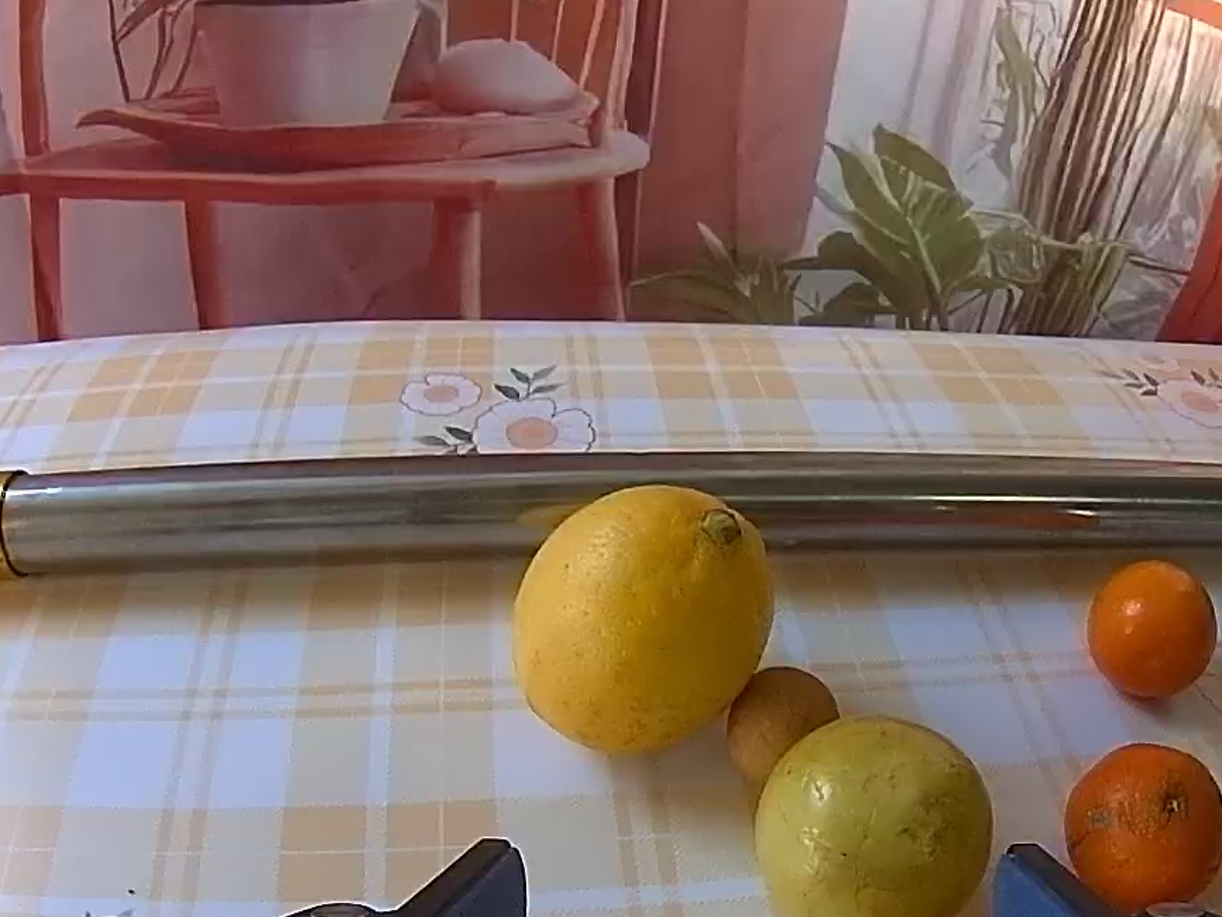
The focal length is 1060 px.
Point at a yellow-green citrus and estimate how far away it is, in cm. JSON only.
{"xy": [874, 831], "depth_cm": 19.3}
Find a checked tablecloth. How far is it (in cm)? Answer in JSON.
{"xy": [137, 730], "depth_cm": 22.5}
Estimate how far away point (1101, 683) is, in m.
0.28
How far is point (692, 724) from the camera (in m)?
0.23
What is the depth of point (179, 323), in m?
0.65
